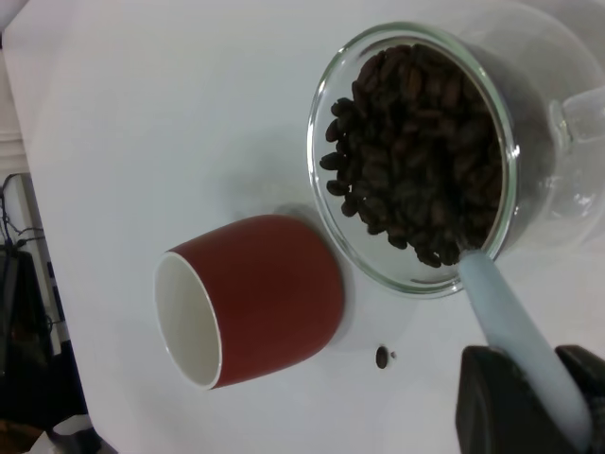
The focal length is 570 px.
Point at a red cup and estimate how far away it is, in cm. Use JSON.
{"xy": [249, 295], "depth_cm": 30.0}
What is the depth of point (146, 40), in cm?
46.8
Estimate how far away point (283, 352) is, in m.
0.321
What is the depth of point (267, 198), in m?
0.387
